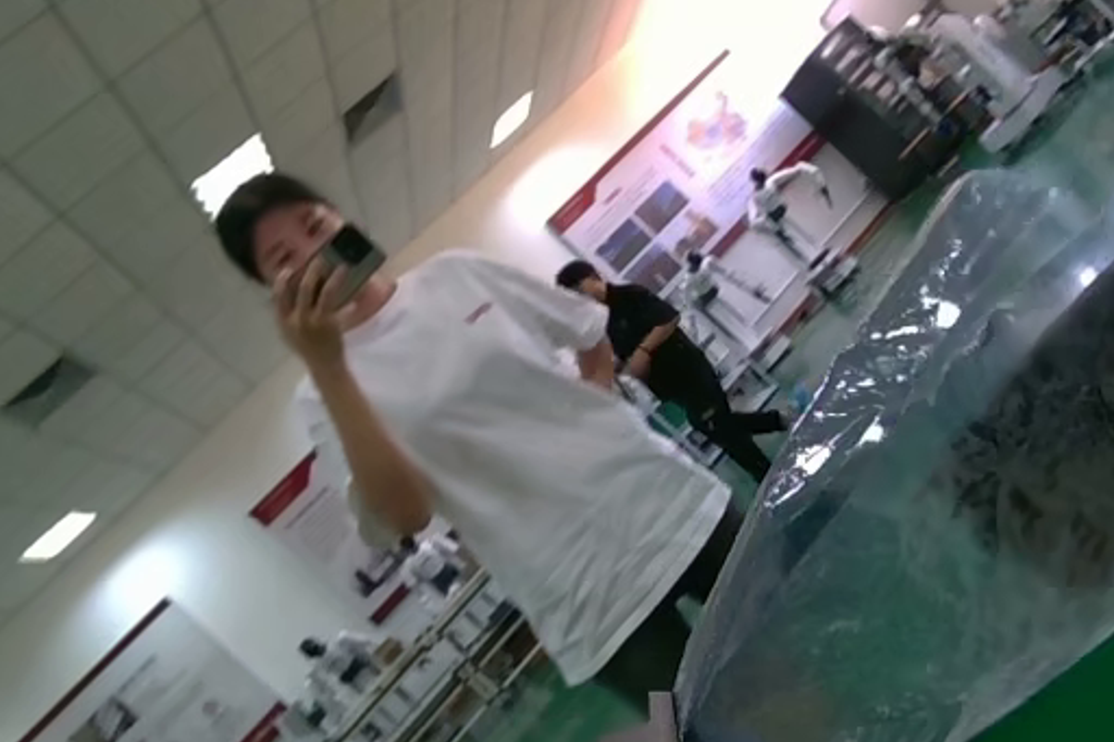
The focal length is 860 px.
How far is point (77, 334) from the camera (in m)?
5.237
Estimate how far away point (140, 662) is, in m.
7.697
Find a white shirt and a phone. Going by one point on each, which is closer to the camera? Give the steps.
White shirt: at (584, 510), depth ≈ 129.1 cm
Phone: at (351, 249), depth ≈ 114.8 cm
Compare the depths: 114.8 < 129.1
Closer: phone
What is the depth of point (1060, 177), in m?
4.958
